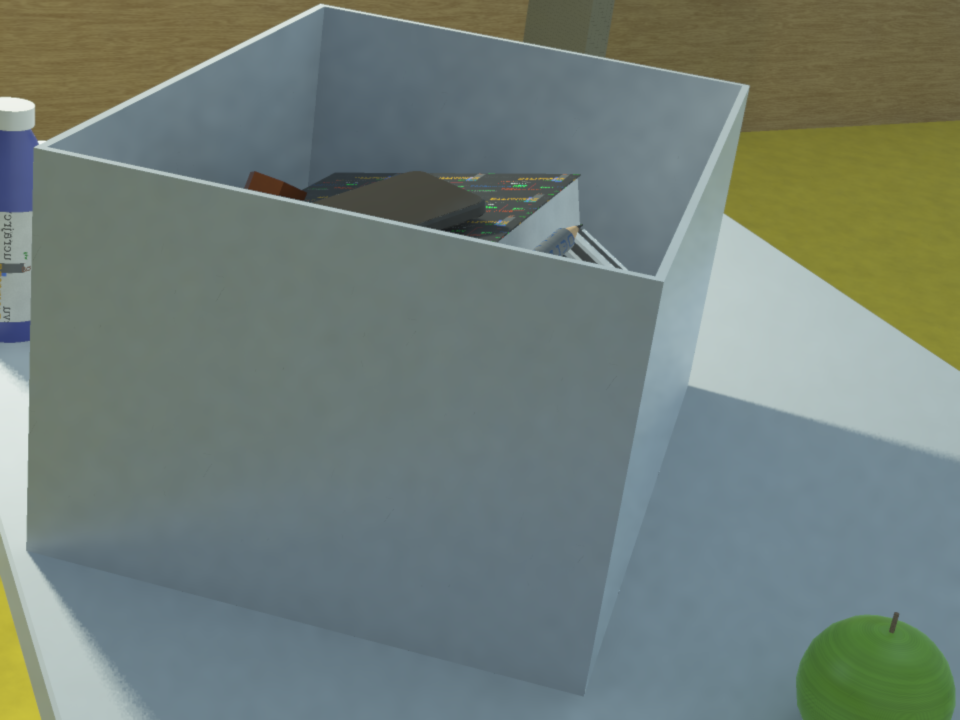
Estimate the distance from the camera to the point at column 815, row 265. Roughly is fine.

Around 3.91 meters

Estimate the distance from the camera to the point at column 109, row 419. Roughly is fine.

Around 0.79 meters

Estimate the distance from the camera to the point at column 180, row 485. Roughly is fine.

Around 0.79 meters

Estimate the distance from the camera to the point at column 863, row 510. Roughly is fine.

Around 1.00 meters

